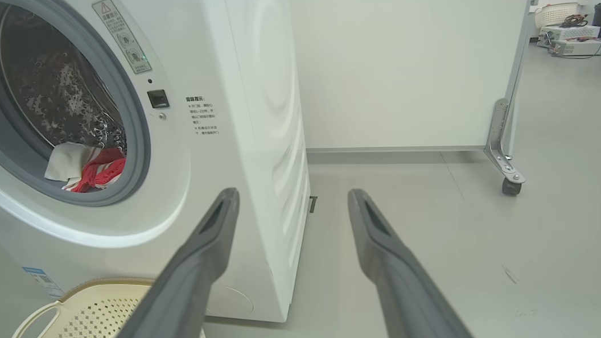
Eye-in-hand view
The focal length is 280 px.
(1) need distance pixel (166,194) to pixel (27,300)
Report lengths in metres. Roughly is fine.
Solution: 0.64 meters.
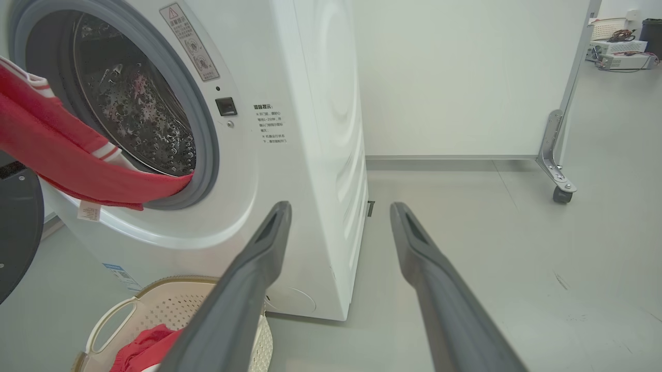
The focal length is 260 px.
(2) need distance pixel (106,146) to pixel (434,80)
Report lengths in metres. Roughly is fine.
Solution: 0.82 meters.
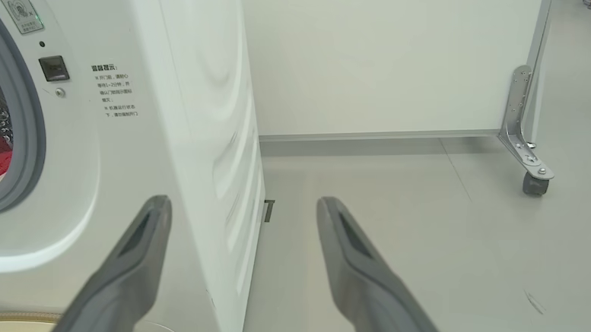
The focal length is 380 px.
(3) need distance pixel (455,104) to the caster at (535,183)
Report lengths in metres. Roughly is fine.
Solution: 0.24 meters.
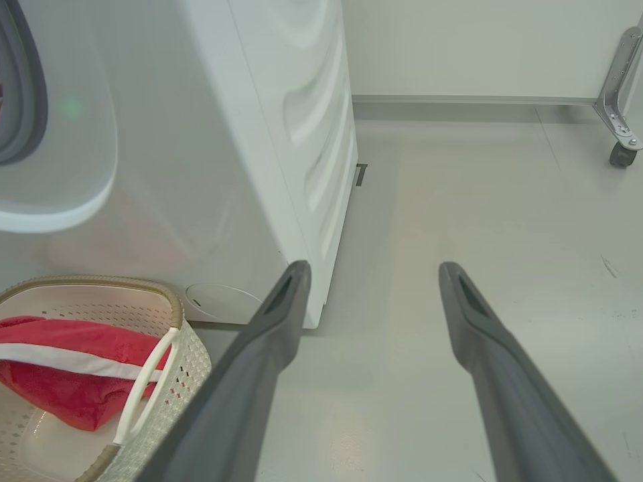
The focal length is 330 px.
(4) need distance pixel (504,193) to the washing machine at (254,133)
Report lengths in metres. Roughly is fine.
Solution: 0.58 meters.
